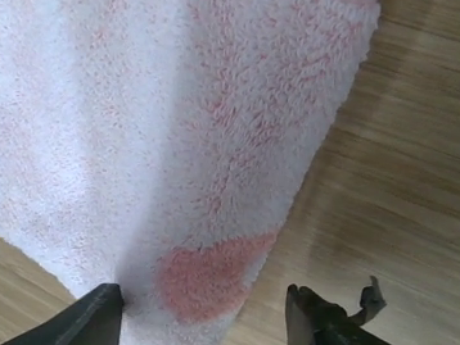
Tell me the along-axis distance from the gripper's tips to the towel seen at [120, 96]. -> Looks like 0.030 metres.
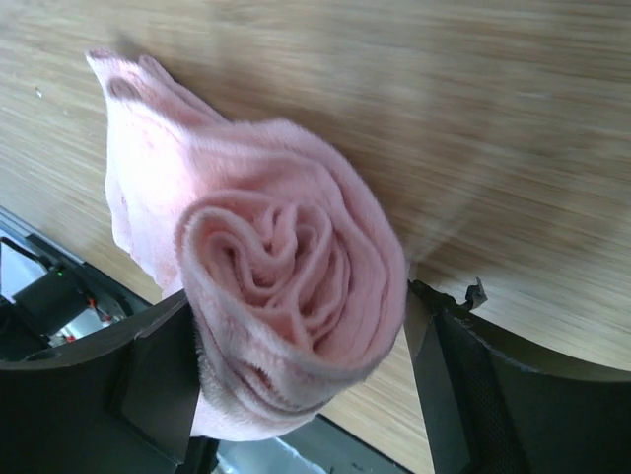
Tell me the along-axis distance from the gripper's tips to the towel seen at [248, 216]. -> Looks like 0.007 metres.
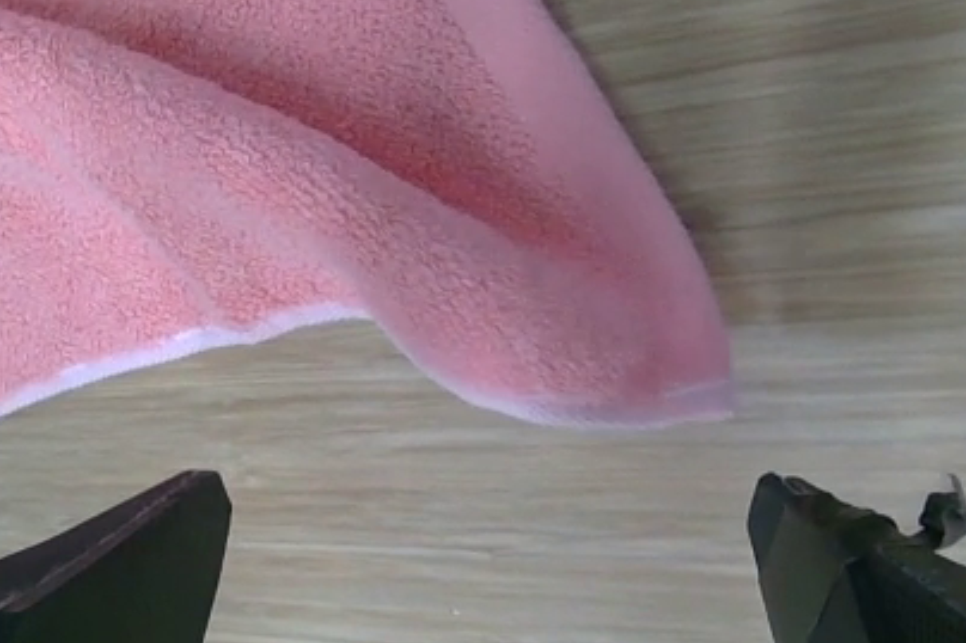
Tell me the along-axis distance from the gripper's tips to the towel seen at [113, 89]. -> Looks like 0.073 metres.
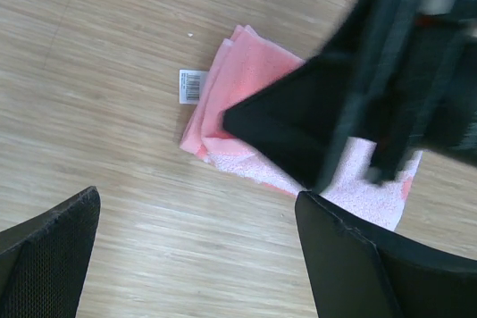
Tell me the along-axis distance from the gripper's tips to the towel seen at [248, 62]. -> Looks like 0.186 metres.
